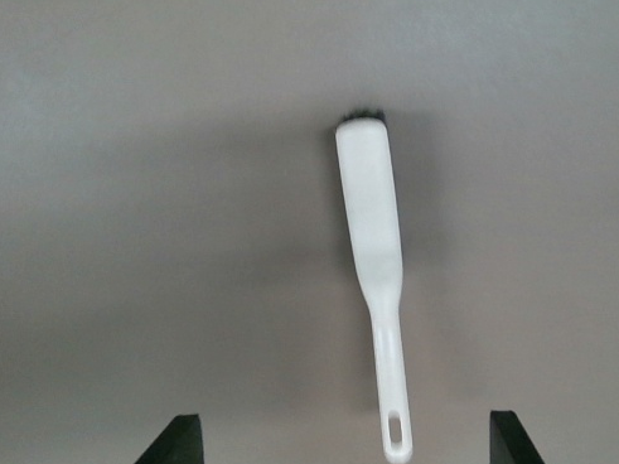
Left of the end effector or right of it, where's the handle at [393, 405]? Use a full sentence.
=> Measured against the claw, the handle at [393, 405] lies right.
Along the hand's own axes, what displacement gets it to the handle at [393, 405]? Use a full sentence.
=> Measured from the fingertips in the gripper's own frame, the handle at [393, 405] lies 2.6 cm to the right, 11.1 cm down and 24.8 cm forward.
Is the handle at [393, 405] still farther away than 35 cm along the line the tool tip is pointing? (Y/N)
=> N
